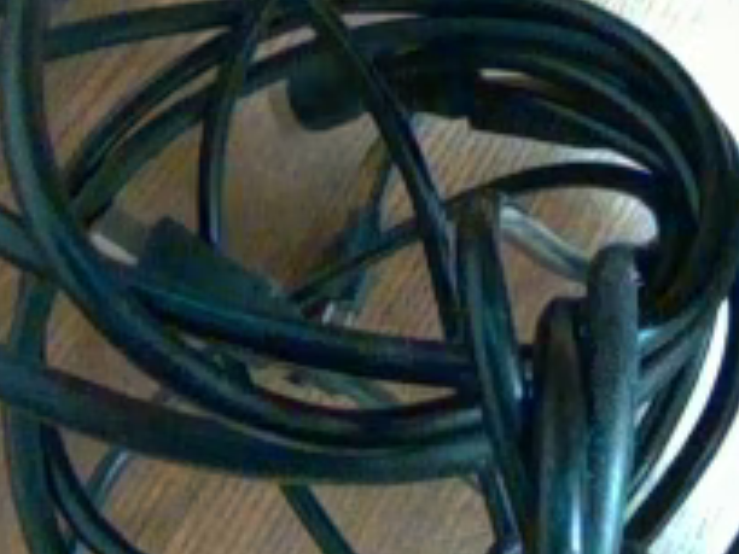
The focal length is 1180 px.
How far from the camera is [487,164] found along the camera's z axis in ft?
0.804

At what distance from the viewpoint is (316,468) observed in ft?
0.435

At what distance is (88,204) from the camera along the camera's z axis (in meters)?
0.201

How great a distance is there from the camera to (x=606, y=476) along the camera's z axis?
8.6 centimetres

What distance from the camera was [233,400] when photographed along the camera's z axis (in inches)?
5.20

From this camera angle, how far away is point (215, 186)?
206mm

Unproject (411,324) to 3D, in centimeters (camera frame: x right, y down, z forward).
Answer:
(0.9, 0.9, 23.0)

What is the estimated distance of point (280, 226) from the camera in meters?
0.226

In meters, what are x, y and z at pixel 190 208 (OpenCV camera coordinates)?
(-0.031, -0.013, 0.223)

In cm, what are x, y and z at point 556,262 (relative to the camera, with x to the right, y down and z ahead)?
(3.8, -0.3, 23.8)

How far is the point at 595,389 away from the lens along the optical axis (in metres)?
0.090

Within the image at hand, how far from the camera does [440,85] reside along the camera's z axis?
6.93 inches

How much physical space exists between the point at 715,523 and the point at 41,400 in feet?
0.511
